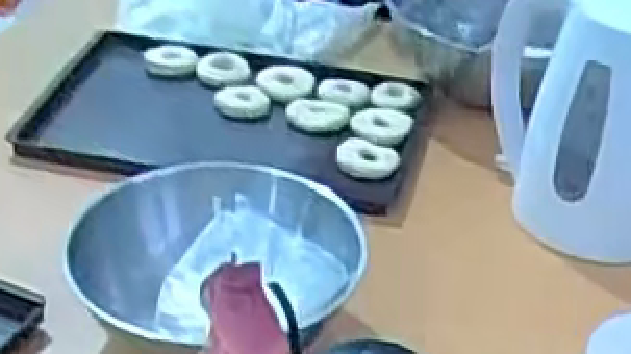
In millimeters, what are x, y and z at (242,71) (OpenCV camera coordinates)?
(-77, -111, 1237)

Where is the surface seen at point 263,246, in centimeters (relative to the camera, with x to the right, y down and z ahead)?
(-4.1, 5.5, 91.1)

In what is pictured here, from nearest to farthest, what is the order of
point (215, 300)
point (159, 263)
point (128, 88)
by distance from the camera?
point (215, 300) → point (159, 263) → point (128, 88)

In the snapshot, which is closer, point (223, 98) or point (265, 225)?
point (265, 225)

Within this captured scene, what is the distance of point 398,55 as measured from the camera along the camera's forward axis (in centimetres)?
129.2

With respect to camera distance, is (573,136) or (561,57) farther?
(561,57)

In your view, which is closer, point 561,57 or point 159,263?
point 159,263

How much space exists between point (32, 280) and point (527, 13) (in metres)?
0.540

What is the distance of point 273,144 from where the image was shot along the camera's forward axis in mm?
1152

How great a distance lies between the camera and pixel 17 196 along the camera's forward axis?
1116 millimetres

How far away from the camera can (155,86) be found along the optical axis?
1.242m

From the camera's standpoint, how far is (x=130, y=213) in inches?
35.38

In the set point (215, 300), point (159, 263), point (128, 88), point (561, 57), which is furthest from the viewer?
point (128, 88)

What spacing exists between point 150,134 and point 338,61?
0.245 meters

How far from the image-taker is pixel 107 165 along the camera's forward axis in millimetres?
1099

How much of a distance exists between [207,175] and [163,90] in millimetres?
329

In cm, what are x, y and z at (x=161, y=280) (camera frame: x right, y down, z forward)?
(-12.0, 8.1, 91.5)

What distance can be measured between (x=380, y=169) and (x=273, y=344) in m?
0.430

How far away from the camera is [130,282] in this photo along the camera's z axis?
2.981ft

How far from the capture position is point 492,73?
1.126 meters

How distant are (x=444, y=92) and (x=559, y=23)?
183 millimetres

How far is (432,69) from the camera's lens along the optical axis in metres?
1.184

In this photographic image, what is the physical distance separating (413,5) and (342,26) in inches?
3.77
